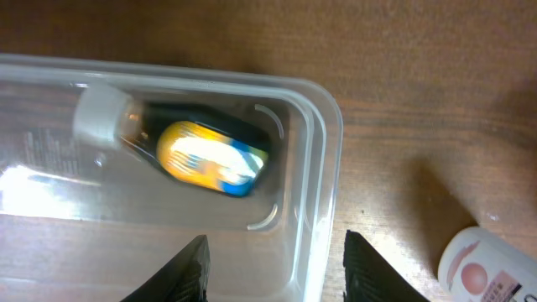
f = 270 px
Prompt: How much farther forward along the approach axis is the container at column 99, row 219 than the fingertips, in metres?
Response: Around 0.110m to go.

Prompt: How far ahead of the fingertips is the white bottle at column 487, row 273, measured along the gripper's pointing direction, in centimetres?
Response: The white bottle at column 487, row 273: 6.3cm.

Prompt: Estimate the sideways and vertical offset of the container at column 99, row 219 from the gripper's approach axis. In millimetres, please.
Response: The gripper should go 141mm left and 76mm down.

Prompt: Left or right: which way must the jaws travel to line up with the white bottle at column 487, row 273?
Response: My answer: right.

